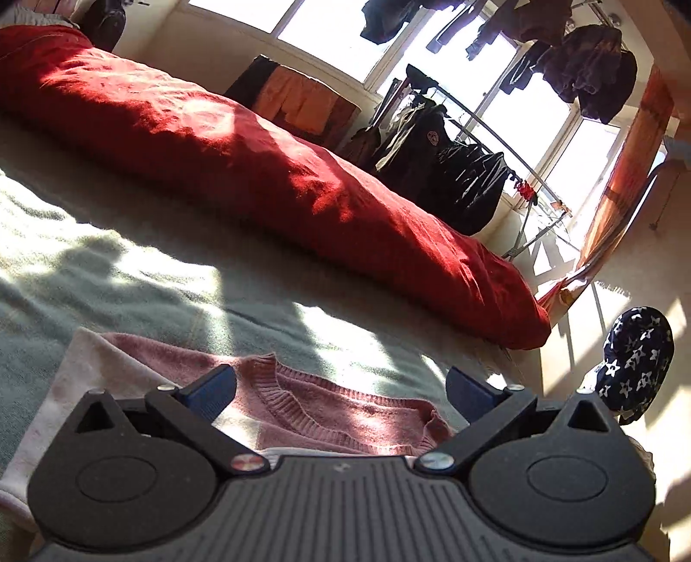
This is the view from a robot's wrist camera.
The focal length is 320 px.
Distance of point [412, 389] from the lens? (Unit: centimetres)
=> Looks like 39.3 centimetres.
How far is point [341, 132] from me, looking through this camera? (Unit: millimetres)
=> It's about 1608 millimetres away.
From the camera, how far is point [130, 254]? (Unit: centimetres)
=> Approximately 30.6 centimetres.
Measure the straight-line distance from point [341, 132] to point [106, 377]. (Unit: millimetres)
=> roughly 1719 millimetres
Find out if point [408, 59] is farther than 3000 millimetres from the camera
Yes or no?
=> no
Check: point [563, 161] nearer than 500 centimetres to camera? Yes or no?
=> yes
